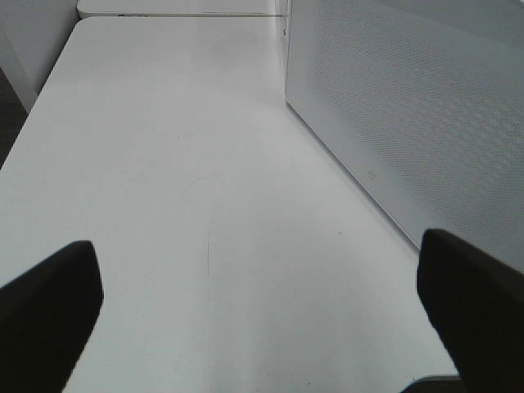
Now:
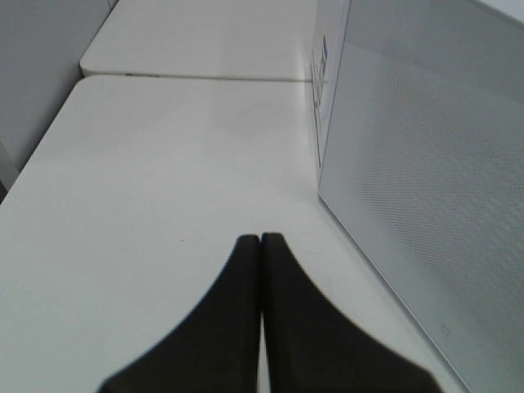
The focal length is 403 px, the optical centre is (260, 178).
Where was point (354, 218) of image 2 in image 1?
[312, 112]
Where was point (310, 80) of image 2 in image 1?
[280, 15]
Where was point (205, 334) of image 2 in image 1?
on the gripper
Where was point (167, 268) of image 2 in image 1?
[168, 156]
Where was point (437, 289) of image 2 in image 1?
[366, 148]
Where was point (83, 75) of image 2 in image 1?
[80, 18]
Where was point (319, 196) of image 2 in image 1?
[286, 102]
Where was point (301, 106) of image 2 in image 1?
[273, 36]
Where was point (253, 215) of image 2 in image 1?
[234, 119]
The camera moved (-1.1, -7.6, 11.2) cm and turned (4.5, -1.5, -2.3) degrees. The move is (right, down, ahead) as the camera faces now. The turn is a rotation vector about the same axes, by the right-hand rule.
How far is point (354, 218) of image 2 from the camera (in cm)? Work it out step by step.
Match in image 1: (312, 112)
Lens distortion: small
With the camera's turn undone = (312, 112) rotated by (-4.5, 1.5, 2.3) degrees = (324, 146)
Disparity in y = 146 − 218 = -72 px
Pixels from centre = 146 − 178 = -32 px
Depth = (focal length × move down − pixels from centre × move ahead) / disparity = (403 × (-7.6) − (-32) × 11.2) / (-72) = (-3062.8 − (-358.4)) / (-72) = -2704.4 / (-72) = 37.6 cm
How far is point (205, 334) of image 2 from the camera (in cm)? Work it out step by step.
Match in image 1: it moves with the camera, so can't triangulate
Depth by eye ≈ 7.1 cm
